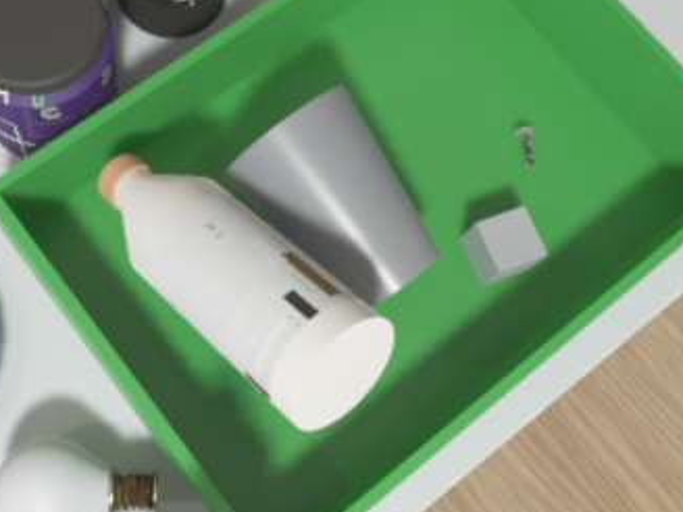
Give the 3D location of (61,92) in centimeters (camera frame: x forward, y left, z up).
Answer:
(50.0, 15.2, 8.9)

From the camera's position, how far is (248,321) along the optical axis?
0.431 meters

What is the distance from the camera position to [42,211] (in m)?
0.568

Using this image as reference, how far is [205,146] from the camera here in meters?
0.604

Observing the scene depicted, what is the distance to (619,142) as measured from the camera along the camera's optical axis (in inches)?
25.84

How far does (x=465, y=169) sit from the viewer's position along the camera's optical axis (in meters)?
0.631

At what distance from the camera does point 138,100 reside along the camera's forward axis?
20.84 inches

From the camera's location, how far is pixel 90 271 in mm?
568

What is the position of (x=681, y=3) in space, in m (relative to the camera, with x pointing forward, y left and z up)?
(0.700, -0.240, 0.181)

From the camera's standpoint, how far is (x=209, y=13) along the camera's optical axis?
24.18 inches

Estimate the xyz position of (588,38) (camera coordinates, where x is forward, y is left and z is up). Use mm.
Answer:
(634, -159, 142)

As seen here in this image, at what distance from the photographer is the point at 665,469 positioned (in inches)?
50.22
